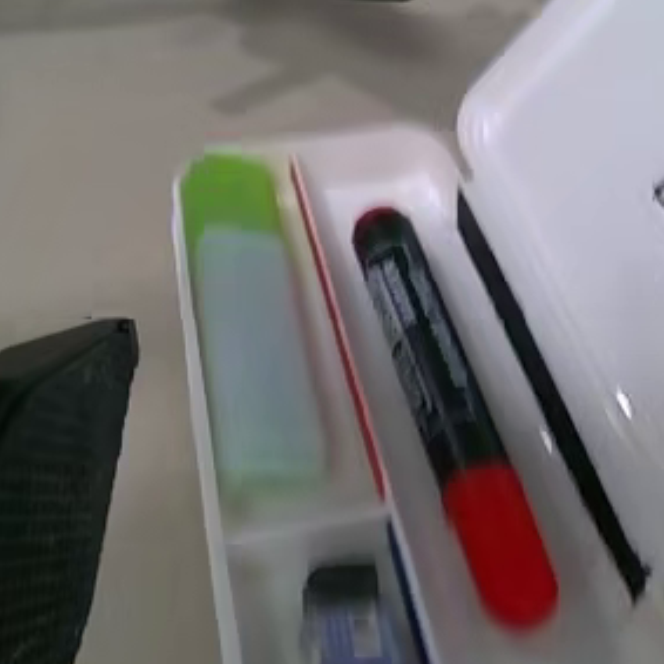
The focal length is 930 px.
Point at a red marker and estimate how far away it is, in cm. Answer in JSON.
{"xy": [482, 493], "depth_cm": 21.7}
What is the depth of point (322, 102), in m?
0.360
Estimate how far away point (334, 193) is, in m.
0.316
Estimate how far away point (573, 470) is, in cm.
23.2
